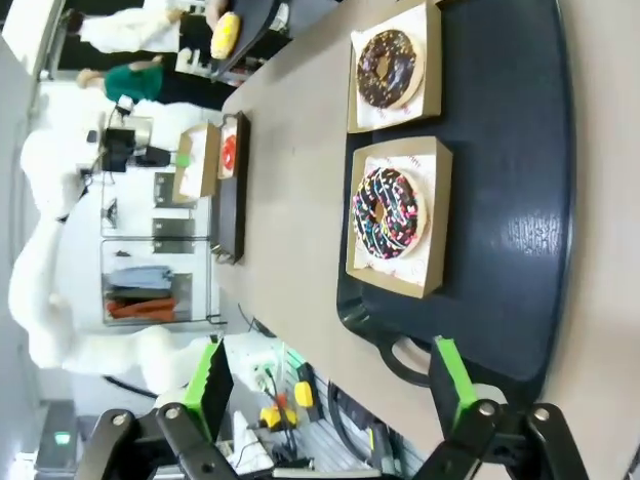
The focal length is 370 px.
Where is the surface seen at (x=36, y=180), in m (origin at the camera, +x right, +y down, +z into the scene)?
(-0.565, -0.122, 0.583)

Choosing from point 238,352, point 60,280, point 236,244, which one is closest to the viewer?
point 236,244

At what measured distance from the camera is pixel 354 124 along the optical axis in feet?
1.39

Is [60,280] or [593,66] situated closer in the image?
[593,66]

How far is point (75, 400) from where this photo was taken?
3.75 metres

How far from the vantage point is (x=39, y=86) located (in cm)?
326.4

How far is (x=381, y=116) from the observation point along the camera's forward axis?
1.272 feet

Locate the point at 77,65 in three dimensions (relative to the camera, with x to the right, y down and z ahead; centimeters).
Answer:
(-290.5, -210.2, 343.9)

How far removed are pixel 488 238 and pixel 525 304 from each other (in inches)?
2.55

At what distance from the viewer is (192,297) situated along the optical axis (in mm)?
4413

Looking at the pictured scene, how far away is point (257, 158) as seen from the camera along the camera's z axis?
80.8 centimetres

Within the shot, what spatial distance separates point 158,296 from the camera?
4.23m

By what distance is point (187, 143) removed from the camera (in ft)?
2.24

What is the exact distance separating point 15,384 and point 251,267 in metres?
3.87

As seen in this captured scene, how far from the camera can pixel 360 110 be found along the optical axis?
417 millimetres

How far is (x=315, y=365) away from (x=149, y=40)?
2149 mm

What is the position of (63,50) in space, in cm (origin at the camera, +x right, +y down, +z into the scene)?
(-310.0, -229.2, 330.7)

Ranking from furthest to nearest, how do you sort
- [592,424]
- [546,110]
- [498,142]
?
[498,142] → [546,110] → [592,424]

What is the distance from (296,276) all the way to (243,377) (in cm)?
57.3

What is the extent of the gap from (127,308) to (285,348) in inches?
150.23

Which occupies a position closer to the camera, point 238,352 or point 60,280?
point 238,352

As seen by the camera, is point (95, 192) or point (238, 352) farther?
point (95, 192)

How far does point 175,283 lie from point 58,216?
3912mm
